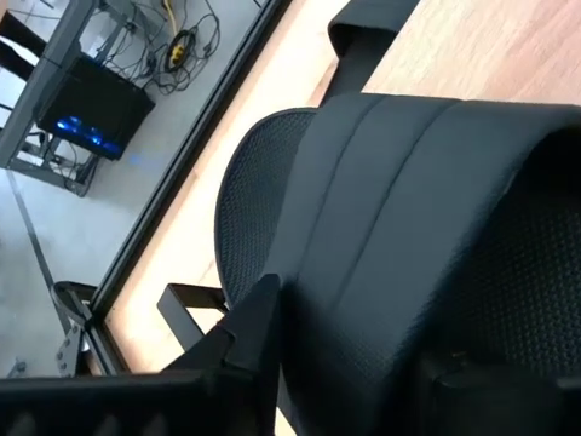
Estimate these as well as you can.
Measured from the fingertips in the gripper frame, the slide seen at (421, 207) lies 0.7 inches right, 1.2 inches up and 0.9 inches back.
